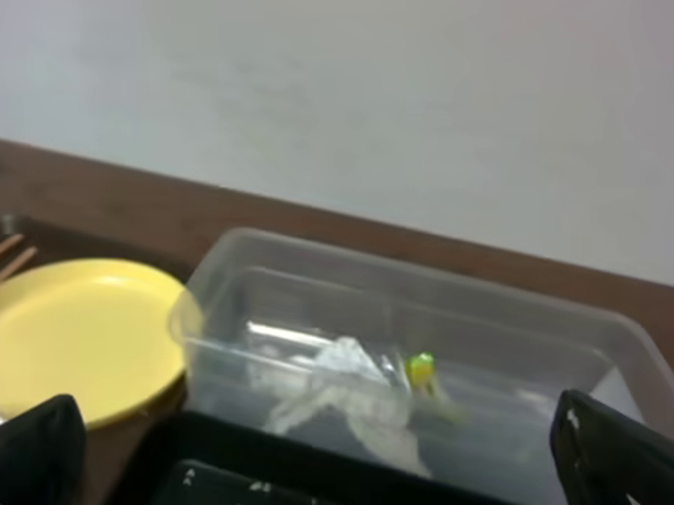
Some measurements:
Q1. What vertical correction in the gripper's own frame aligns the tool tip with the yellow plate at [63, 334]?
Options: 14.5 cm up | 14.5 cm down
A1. 14.5 cm down

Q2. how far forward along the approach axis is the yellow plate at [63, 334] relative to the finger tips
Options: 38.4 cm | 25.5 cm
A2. 25.5 cm

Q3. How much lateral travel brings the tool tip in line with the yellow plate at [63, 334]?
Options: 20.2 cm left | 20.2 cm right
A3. 20.2 cm left

